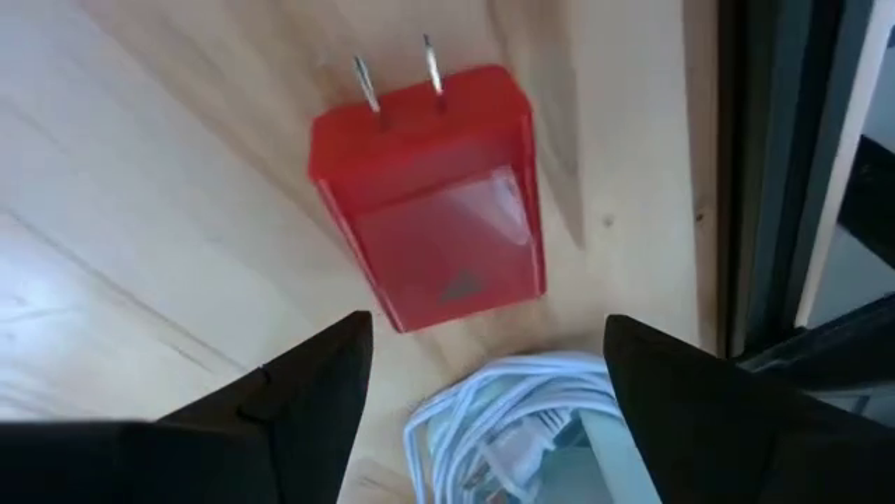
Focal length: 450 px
Prompt: Euclidean distance, fingertips → the red charger-like block?
Response: It's 4.4 centimetres.

